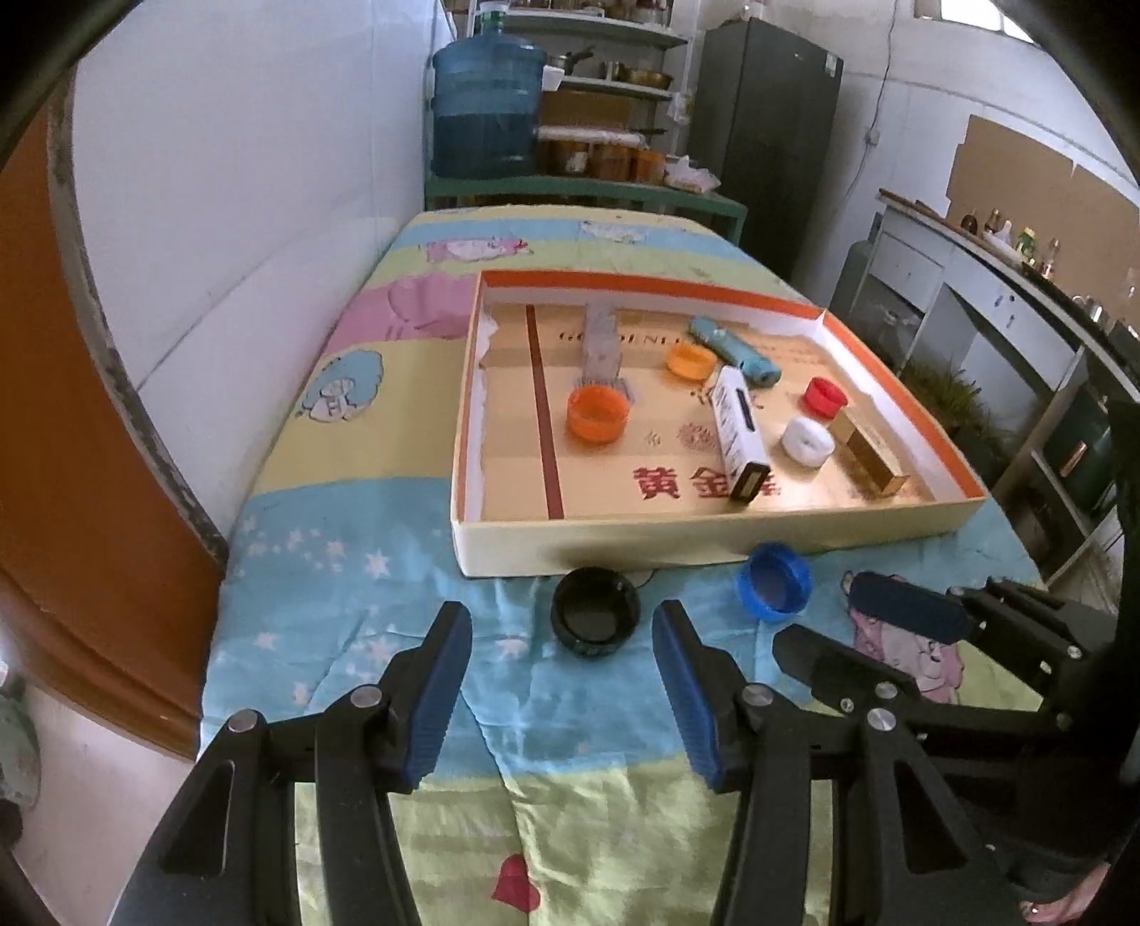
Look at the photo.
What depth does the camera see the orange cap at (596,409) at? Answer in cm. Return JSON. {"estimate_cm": 21.3}
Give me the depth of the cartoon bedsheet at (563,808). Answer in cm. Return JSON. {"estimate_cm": 10.7}
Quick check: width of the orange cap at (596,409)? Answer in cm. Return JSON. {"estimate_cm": 2.9}
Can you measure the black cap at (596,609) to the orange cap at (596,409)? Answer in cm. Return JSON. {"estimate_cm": 10.5}
